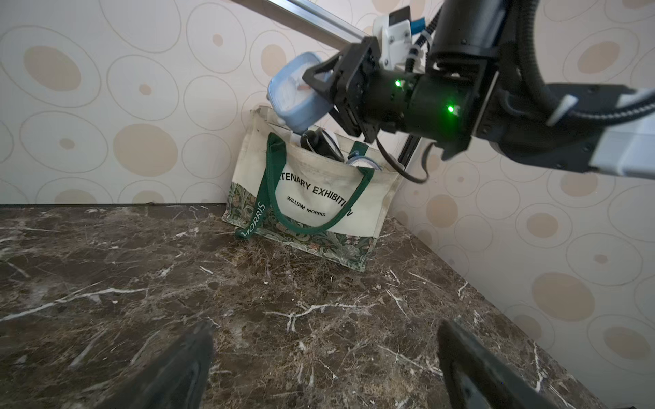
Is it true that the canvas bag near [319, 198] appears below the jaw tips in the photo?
no
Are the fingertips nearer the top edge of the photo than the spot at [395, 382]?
yes
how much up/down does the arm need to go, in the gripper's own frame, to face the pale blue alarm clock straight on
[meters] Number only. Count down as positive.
-0.07
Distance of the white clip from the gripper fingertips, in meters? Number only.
0.21
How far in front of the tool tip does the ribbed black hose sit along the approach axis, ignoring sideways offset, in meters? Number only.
0.14
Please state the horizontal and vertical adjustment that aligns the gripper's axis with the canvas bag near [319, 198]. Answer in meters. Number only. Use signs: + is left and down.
[0.01, 0.09]
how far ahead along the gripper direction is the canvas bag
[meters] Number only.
0.32
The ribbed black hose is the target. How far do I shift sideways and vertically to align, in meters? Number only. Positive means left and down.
[-0.15, -0.11]
